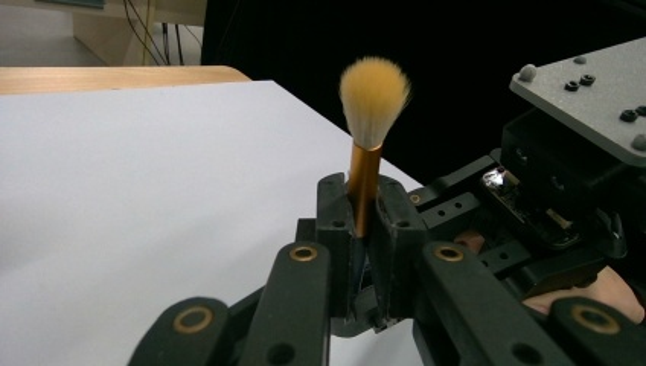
The estimated depth of the small brush @ 372,121 from the camera is 8 cm.
The estimated depth of the point at 559,276 from the camera is 13 cm.
The estimated depth of the point at 418,227 from the camera is 8 cm.
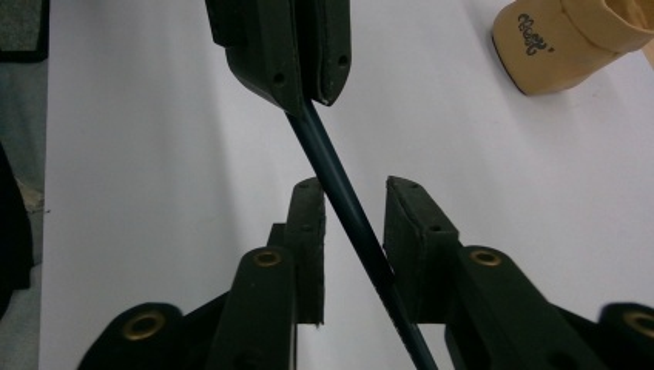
The estimated depth of the point at 566,79 from the camera is 25 cm.
The estimated depth of the tan cup @ 566,42 from the camera is 23 cm.
The estimated depth of the point at 272,281 from the camera is 6 cm.
